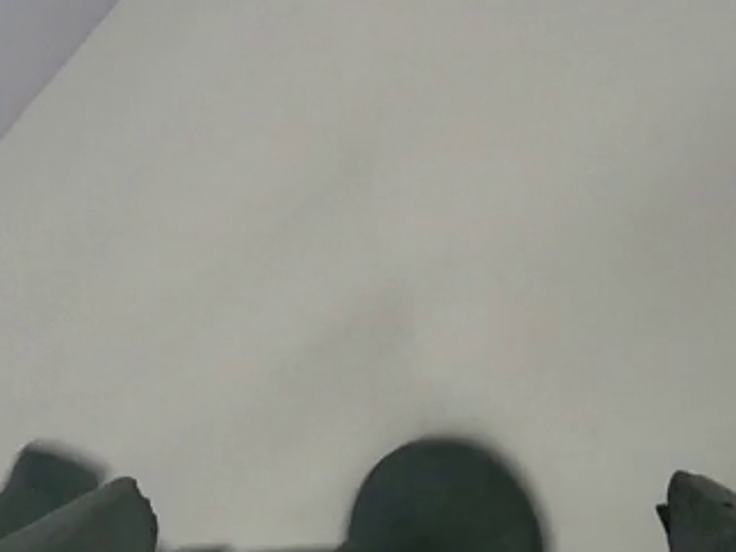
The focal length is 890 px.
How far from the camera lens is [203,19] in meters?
0.616

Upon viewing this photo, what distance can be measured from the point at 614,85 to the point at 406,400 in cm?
17.1

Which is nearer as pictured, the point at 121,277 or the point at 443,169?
the point at 443,169

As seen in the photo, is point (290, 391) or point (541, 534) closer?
point (541, 534)

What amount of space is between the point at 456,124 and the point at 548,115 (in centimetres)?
5.3

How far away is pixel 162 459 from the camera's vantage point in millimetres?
561

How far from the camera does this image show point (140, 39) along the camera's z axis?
2.195 ft

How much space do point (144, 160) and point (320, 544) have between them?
1.026 feet

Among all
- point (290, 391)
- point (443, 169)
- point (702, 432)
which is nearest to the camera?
point (702, 432)

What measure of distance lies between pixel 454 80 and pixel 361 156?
0.067 meters

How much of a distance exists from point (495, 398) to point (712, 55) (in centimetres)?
16.5

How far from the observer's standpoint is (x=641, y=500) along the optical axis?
335 mm

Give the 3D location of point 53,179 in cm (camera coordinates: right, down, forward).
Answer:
(-24.7, -7.4, 72.9)

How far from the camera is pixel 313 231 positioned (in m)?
0.500

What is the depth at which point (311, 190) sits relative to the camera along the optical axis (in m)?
0.508

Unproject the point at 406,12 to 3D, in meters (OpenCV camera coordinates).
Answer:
(0.021, -0.135, 0.481)

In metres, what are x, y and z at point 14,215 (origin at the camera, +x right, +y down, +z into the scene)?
(-0.294, -0.048, 0.768)

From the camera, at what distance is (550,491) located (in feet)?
1.194

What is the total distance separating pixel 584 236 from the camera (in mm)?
378

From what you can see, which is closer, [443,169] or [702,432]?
[702,432]

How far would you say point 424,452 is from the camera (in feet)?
1.316

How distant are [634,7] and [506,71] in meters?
0.065

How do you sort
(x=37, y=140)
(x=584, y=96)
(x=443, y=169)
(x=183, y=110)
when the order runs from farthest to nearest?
(x=37, y=140) > (x=183, y=110) > (x=443, y=169) > (x=584, y=96)
